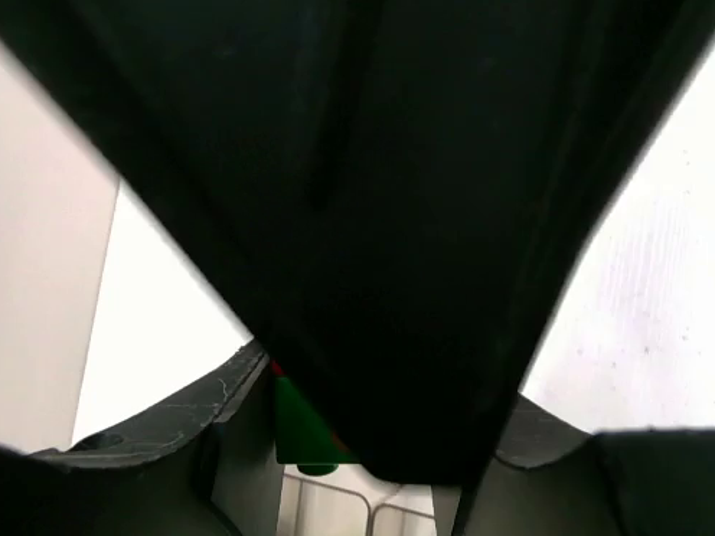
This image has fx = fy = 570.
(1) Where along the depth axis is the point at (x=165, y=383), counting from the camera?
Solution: about 45.6 centimeters
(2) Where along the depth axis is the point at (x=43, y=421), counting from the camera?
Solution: about 46.2 centimeters
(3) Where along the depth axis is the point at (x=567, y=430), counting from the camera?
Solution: about 7.6 centimeters
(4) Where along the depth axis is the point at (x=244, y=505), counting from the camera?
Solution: about 9.8 centimeters
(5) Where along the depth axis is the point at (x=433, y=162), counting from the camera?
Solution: about 4.3 centimeters
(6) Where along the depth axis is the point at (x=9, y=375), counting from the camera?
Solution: about 42.9 centimeters
